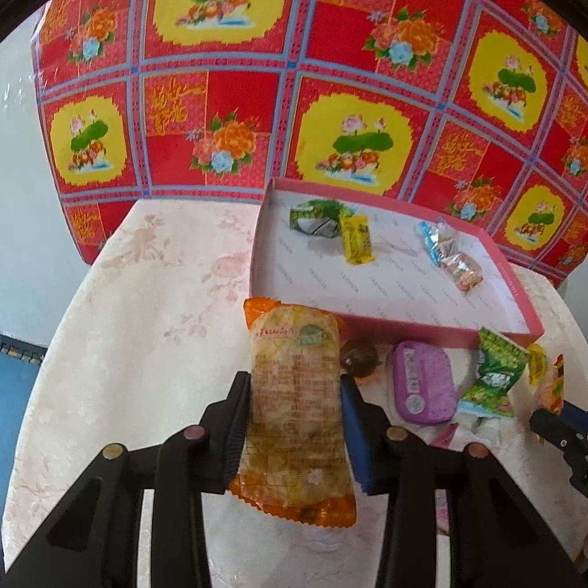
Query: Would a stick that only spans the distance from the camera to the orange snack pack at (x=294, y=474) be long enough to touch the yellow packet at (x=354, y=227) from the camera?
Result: no
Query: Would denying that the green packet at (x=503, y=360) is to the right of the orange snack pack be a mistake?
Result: yes
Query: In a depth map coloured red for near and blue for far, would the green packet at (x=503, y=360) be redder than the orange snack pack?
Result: no
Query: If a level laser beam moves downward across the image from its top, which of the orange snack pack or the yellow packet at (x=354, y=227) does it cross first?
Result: the yellow packet
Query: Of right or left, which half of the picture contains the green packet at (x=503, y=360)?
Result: right
